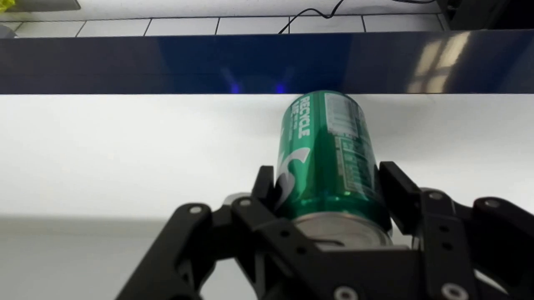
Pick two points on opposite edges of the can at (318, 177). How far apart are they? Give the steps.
Physical size ≈ 5.3 cm
Edges: (278, 187), (376, 163)
Size in pixels = √((376 − 278)² + (187 − 163)²) = 101 px
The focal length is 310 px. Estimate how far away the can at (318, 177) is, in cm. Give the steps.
Distance = focal length × physical size ÷ size in pixels = 310 × 5.3 ÷ 101 = 16.3 cm
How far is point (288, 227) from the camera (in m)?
0.10
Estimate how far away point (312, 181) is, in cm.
14.0
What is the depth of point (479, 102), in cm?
21.8
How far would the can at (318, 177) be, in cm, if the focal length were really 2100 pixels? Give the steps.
Distance = focal length × physical size ÷ size in pixels = 2100 × 5.3 ÷ 101 = 110.2 cm
